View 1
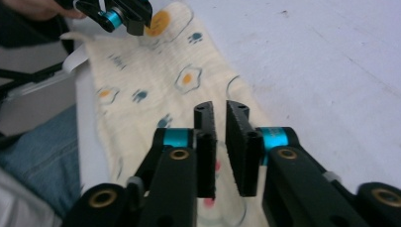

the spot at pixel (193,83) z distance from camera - 216 millimetres
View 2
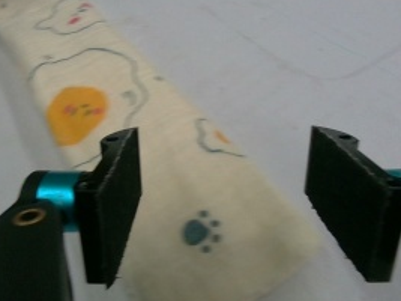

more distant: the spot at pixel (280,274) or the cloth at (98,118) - the cloth at (98,118)
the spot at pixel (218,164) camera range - 157 millimetres
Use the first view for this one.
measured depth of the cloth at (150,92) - 222 millimetres
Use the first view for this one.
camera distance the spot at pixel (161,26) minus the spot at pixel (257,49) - 59 millimetres
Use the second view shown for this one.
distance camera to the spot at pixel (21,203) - 70 millimetres
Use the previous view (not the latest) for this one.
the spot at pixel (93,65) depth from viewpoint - 250 millimetres
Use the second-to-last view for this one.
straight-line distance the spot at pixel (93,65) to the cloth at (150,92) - 87 millimetres
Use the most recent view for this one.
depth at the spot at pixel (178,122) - 175 millimetres
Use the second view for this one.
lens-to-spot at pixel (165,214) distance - 147 millimetres
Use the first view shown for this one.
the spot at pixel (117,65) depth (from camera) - 257 millimetres
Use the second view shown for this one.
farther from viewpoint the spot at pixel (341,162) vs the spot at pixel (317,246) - the spot at pixel (317,246)
